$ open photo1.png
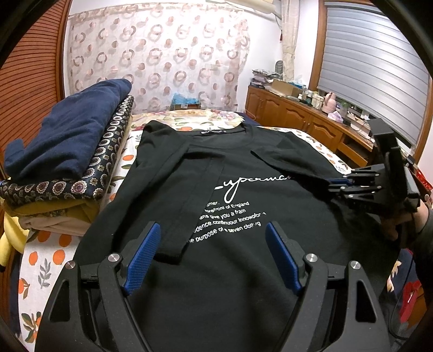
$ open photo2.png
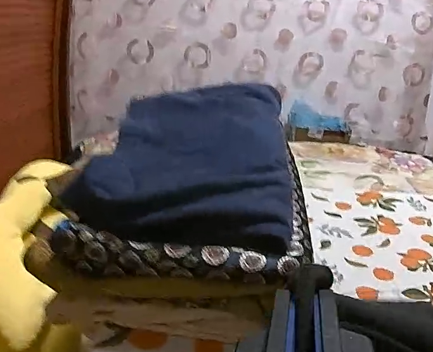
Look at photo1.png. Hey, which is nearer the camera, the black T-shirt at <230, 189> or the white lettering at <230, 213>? The white lettering.
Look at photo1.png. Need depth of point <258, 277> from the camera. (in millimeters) 132 mm.
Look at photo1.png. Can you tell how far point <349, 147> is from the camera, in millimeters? 903 mm.
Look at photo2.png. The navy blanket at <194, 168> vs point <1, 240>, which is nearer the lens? The navy blanket at <194, 168>.
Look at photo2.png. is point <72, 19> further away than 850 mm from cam Yes.
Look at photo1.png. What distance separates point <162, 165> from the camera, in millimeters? 221 mm.
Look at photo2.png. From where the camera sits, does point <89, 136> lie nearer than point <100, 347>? No.
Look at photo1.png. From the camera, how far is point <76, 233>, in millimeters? 134 mm.
